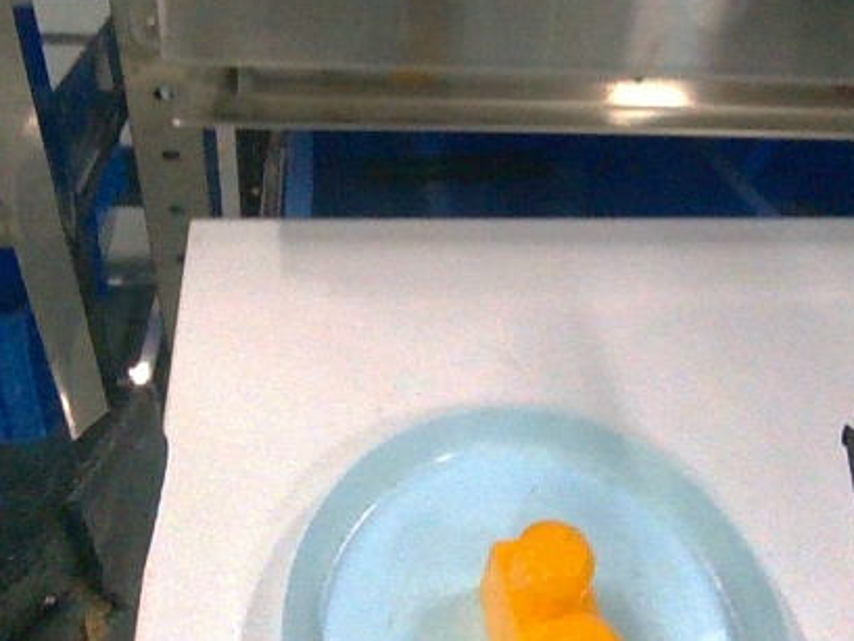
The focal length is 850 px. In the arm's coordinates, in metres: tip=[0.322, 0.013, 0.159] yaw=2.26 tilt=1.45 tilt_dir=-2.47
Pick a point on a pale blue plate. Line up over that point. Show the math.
Pale blue plate: at (383, 623)
Going straight down, the gripper lands: below the image
Gap right in the image ≈ -0.008 m
Gap up in the image ≈ 0.093 m
Image right, in the arm's axes = (cos(yaw), sin(yaw)) = (cos(2.26), sin(2.26)) = (-0.636, 0.772)
Image up, in the arm's axes = (-sin(yaw), cos(yaw)) = (-0.772, -0.636)
Move = gap right × image right + gap up × image up = -0.008 × (-0.636, 0.772) + 0.093 × (-0.772, -0.636) = (-0.067, -0.065) m
Target = tip + move = (0.322, 0.013) + (-0.067, -0.065) = (0.255, -0.052) m
Distance to move = √((-0.067)² + (-0.065)²) = 0.093 m
Lined up to begin with (within 0.02 m)? 0.093 ≥ 0.02, so no
